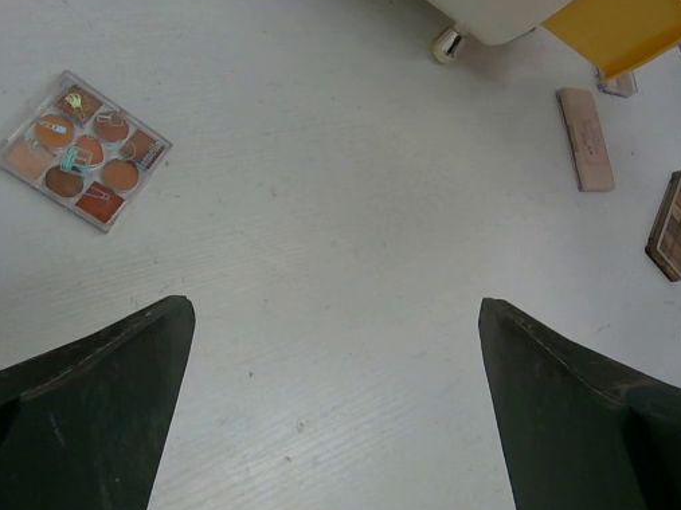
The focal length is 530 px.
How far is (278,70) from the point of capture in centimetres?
37.4

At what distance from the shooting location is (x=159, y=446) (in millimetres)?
129

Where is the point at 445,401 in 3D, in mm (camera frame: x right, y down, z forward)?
(76, 106, 379)

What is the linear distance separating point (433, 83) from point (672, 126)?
13.95 inches

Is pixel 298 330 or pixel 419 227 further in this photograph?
pixel 419 227

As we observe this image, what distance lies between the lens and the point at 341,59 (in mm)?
402

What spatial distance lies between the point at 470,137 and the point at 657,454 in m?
0.413

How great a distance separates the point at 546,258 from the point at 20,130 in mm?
401

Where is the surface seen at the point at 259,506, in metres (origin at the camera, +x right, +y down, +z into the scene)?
(-0.046, 0.146, 0.306)

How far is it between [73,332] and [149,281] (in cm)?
4.7

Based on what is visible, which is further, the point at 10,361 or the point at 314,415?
the point at 314,415

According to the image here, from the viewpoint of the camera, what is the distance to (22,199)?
283 millimetres

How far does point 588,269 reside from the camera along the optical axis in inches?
19.00

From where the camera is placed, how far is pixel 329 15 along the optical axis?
40.6 cm

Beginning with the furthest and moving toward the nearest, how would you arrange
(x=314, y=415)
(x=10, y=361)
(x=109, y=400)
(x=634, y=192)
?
(x=634, y=192), (x=314, y=415), (x=10, y=361), (x=109, y=400)

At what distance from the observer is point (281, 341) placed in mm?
333

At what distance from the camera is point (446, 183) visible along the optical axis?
1.393ft

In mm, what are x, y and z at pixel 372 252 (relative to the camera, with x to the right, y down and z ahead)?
(23, -2, 378)

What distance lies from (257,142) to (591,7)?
0.237 meters

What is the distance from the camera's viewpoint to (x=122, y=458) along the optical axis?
0.109m

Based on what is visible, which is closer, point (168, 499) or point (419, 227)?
point (168, 499)

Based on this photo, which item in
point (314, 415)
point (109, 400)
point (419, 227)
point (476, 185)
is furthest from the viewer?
point (476, 185)

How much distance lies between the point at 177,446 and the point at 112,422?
207mm
